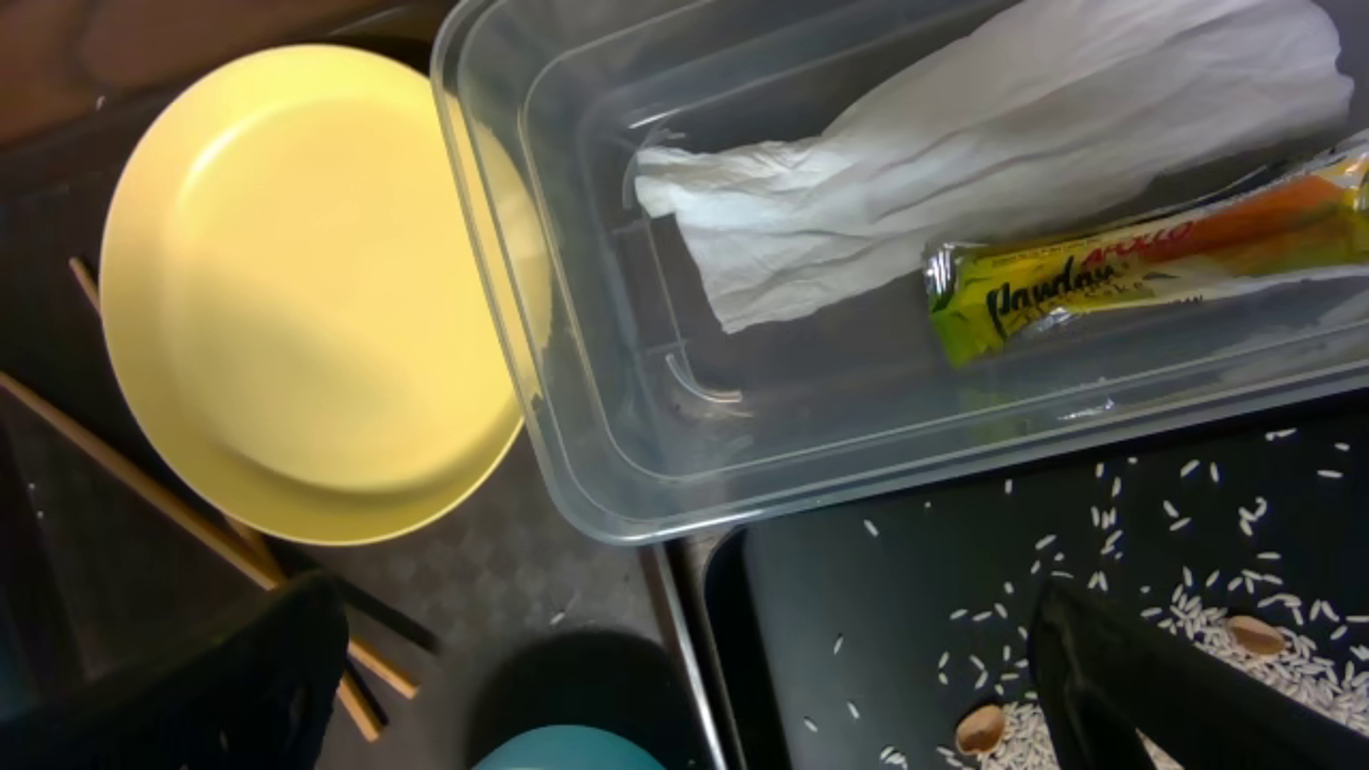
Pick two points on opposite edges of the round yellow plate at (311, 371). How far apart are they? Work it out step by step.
Physical size ≈ 18.5 cm
Edge pixels: (227, 67), (359, 543)
Size in the image = sqrt((359 - 227)^2 + (543 - 67)^2) = 494 px
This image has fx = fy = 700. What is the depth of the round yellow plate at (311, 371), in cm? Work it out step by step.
Distance = focal length * physical size / size in the image = 700 * 18.5 / 494 = 26.2 cm
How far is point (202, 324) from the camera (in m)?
0.286
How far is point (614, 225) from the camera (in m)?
0.251
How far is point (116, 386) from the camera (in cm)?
29.6
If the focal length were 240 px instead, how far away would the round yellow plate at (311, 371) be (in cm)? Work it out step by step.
Distance = focal length * physical size / size in the image = 240 * 18.5 / 494 = 9.0 cm
